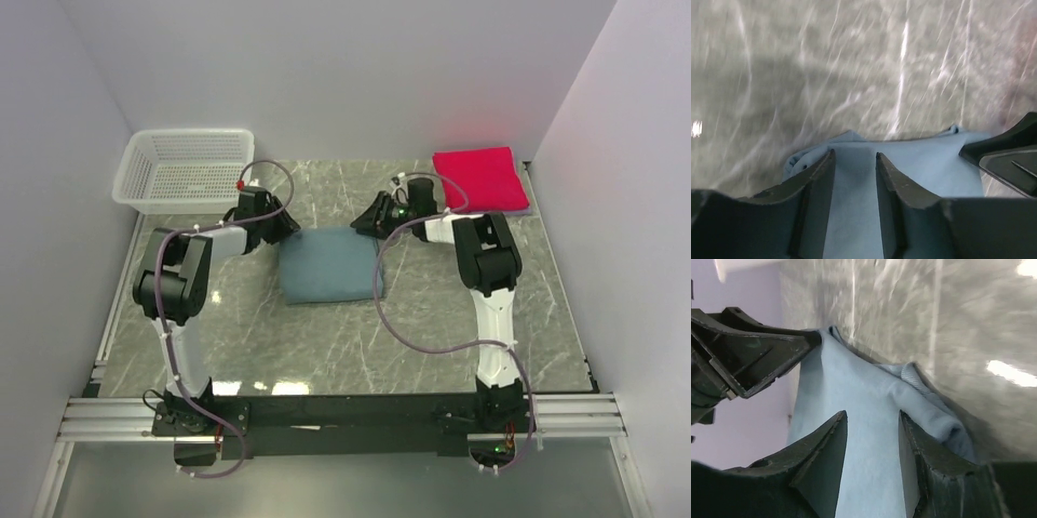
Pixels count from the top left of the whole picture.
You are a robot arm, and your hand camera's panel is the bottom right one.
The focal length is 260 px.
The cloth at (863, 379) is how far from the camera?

18.8 centimetres

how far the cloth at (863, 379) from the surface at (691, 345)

19.0 centimetres

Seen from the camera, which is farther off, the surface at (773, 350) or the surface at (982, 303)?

the surface at (773, 350)

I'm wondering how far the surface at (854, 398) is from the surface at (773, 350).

10.7 centimetres

